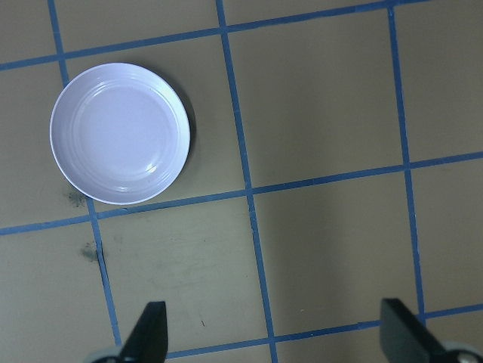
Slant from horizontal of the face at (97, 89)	24 degrees
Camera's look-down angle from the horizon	84 degrees
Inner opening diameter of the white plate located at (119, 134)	7 inches
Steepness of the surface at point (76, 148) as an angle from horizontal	22 degrees
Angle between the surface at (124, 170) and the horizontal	3 degrees
